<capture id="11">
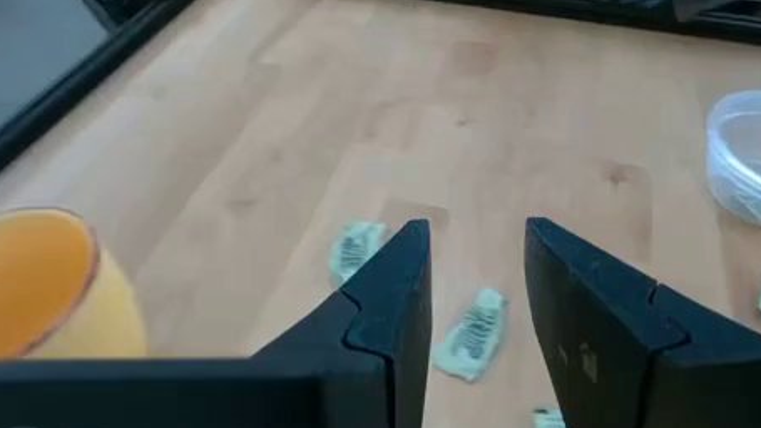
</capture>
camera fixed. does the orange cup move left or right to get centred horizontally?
right
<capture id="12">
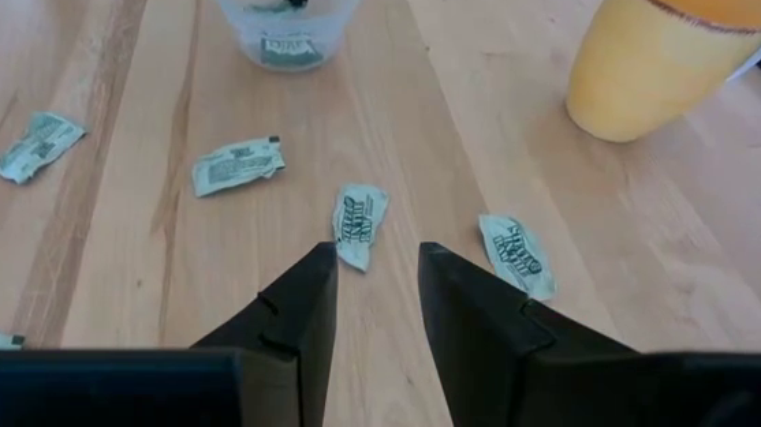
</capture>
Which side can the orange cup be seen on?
right
